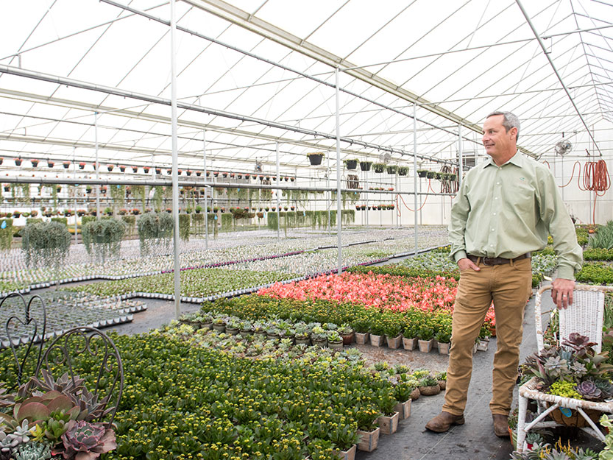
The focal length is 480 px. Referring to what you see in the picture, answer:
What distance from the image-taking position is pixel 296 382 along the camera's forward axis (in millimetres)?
3455

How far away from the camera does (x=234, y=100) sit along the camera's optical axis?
12.1 meters

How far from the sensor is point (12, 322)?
5688 millimetres

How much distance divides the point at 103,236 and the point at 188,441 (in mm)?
5105

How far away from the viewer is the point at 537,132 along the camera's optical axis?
22736 millimetres

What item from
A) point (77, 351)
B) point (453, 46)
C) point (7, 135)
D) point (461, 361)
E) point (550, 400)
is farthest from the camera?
point (7, 135)

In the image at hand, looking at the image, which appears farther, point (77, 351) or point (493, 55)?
point (493, 55)

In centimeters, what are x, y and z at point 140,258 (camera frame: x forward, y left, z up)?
(1174, 406, -70)

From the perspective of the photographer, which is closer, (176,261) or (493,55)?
(176,261)

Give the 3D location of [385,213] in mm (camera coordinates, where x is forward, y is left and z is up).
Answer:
(29489, -4928, 1049)

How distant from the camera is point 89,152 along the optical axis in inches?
713

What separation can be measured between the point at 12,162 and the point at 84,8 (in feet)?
44.4

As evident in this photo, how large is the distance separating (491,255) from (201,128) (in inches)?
481

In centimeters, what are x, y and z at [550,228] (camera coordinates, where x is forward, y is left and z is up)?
(261, -135, 1)

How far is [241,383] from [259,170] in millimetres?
15509

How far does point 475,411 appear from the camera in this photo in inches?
128

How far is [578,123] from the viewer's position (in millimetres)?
23061

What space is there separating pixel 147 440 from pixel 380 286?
17.8ft

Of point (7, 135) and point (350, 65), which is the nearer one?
point (350, 65)

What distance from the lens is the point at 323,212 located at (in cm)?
1898

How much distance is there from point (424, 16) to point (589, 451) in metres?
8.04

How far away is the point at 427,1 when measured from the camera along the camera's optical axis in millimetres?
8094

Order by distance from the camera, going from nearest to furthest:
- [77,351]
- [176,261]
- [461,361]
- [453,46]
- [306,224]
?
[461,361], [77,351], [176,261], [453,46], [306,224]
